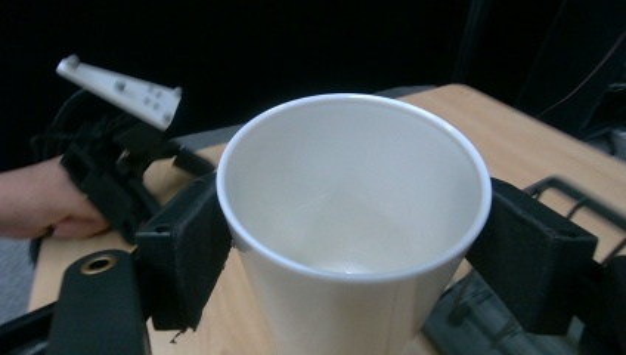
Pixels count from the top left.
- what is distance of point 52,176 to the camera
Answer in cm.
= 25.1
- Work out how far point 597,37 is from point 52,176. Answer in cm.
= 144.3
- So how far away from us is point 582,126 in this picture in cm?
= 121.2
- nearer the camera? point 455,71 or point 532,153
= point 532,153
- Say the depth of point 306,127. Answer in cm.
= 10.6
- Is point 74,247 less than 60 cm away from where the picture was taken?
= yes
